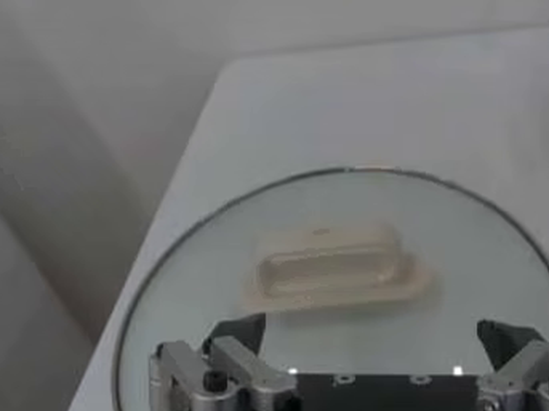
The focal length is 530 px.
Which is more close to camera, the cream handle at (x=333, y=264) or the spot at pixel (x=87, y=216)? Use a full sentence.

Checking the cream handle at (x=333, y=264) against the spot at pixel (x=87, y=216), the one with less depth is the cream handle at (x=333, y=264).

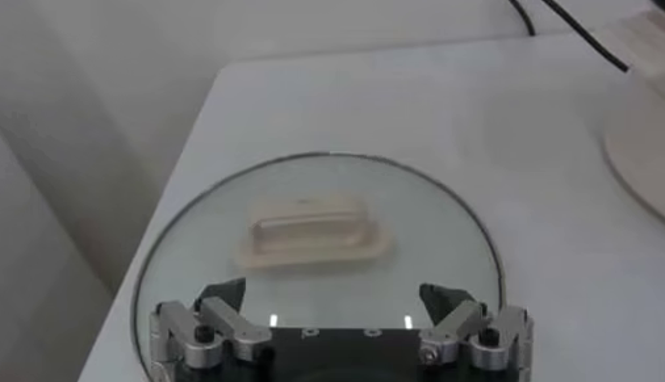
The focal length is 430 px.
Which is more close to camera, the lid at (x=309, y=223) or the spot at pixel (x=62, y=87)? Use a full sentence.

Checking the lid at (x=309, y=223) against the spot at pixel (x=62, y=87), the one with less depth is the lid at (x=309, y=223).

